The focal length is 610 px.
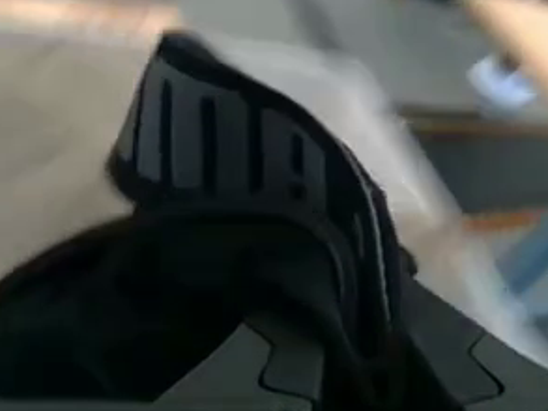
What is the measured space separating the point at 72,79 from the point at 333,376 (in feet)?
0.827

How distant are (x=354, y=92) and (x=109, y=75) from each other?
0.149 m

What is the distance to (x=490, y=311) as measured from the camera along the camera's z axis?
0.940ft

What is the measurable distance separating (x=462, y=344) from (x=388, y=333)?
12mm

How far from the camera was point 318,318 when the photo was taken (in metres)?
0.079

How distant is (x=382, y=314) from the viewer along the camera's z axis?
83mm

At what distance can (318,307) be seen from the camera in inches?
3.23

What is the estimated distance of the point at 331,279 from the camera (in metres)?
0.093

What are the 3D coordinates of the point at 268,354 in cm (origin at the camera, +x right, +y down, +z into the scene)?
(-0.1, 1.7, 6.9)

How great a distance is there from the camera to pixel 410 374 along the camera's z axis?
72 mm

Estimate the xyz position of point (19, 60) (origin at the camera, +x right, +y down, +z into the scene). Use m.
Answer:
(-0.121, -0.069, 0.288)

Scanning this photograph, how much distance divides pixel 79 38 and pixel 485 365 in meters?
0.291

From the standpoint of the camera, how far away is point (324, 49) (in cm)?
226.4

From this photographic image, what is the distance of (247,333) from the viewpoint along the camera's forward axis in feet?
0.242
